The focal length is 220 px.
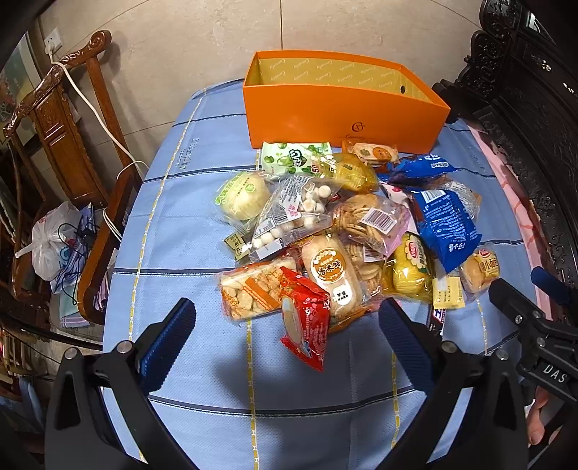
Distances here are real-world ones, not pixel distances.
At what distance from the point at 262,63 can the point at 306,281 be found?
447 millimetres

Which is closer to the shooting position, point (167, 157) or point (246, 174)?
point (246, 174)

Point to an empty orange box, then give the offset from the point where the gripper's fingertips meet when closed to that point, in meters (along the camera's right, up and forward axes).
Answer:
(340,112), offset (0.078, 0.217, 0.147)

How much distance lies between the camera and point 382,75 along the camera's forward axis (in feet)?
1.220

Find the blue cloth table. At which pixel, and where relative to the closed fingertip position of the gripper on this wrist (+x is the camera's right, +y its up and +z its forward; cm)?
(202, 362), offset (-8.9, -9.7, 6.9)

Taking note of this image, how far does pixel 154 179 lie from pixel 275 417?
383mm

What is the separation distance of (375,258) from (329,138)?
209mm

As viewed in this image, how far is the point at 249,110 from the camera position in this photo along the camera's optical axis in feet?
0.902

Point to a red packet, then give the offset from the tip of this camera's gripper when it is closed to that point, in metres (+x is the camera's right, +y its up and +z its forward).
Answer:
[307, 322], offset (0.016, -0.029, 0.030)

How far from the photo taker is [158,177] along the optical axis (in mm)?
322

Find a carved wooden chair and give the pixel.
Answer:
[69, 152]

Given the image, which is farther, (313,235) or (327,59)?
(327,59)

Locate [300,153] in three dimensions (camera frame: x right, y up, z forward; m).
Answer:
(0.022, 0.129, 0.322)

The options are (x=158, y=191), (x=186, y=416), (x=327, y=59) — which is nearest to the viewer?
(x=186, y=416)

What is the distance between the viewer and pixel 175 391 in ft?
0.595

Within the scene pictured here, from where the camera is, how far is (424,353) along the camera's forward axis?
0.062 m

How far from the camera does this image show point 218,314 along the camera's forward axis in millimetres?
225

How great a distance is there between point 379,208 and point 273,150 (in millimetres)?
196

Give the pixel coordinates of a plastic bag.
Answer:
(54, 239)

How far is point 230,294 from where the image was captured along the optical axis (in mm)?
203

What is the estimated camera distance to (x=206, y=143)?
35.7 centimetres

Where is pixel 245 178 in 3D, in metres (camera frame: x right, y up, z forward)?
(-0.048, 0.069, 0.249)
